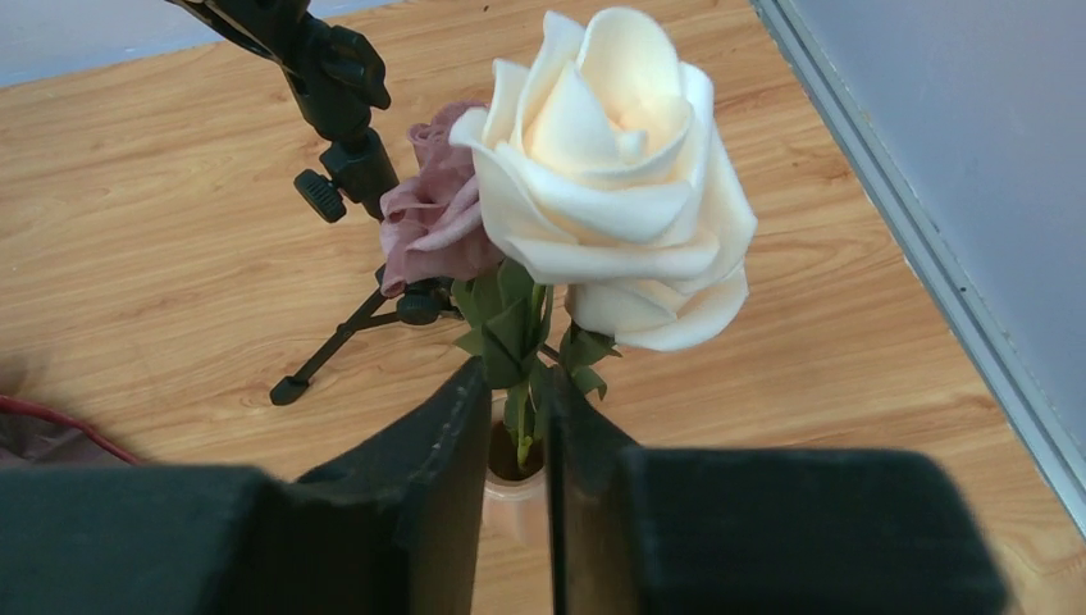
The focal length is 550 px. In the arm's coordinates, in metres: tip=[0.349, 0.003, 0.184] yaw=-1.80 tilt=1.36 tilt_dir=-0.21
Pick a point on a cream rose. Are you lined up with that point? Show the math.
Cream rose: at (616, 210)
Where the gripper would land, going straight down: (515, 370)
Error right in the picture ≈ 0.025 m
Error up in the picture ≈ 0.003 m
Picture right, in the arm's axes = (cos(yaw), sin(yaw)) = (cos(-1.80), sin(-1.80)) = (-0.227, -0.974)
Picture up, in the arm's axes = (-sin(yaw), cos(yaw)) = (0.974, -0.227)
Move = error right · picture right + error up · picture up = 0.025 · (-0.227, -0.974) + 0.003 · (0.974, -0.227) = (-0.003, -0.025) m
Goal = tip + move = (0.349, 0.003) + (-0.003, -0.025) = (0.346, -0.022) m
Distance to move = √((-0.003)² + (-0.025)²) = 0.025 m
Lined up (within 0.02 m)? 0.025 ≥ 0.02, so no
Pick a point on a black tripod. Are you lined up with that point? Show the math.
Black tripod: at (325, 57)
Where the gripper would land, going straight down: (515, 370)
Error right in the picture ≈ -0.054 m
Error up in the picture ≈ 0.086 m
Picture right, in the arm's axes = (cos(yaw), sin(yaw)) = (cos(-1.80), sin(-1.80)) = (-0.227, -0.974)
Picture up, in the arm's axes = (-sin(yaw), cos(yaw)) = (0.974, -0.227)
Move = error right · picture right + error up · picture up = -0.054 · (-0.227, -0.974) + 0.086 · (0.974, -0.227) = (0.096, 0.033) m
Goal = tip + move = (0.349, 0.003) + (0.096, 0.033) = (0.445, 0.036) m
Distance to move = √(0.096² + 0.033²) = 0.102 m
Lined up (within 0.02 m)? 0.102 ≥ 0.02, so no
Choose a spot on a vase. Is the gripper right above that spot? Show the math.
Vase: at (514, 499)
Where the gripper would land, going straight down: (515, 370)
Error right in the picture ≈ -0.005 m
Error up in the picture ≈ -0.027 m
Picture right, in the arm's axes = (cos(yaw), sin(yaw)) = (cos(-1.80), sin(-1.80)) = (-0.227, -0.974)
Picture up, in the arm's axes = (-sin(yaw), cos(yaw)) = (0.974, -0.227)
Move = error right · picture right + error up · picture up = -0.005 · (-0.227, -0.974) + (-0.027) · (0.974, -0.227) = (-0.025, 0.011) m
Goal = tip + move = (0.349, 0.003) + (-0.025, 0.011) = (0.324, 0.014) m
Distance to move = √((-0.025)² + 0.011²) = 0.027 m
Lined up (within 0.02 m)? 0.027 ≥ 0.02, so no
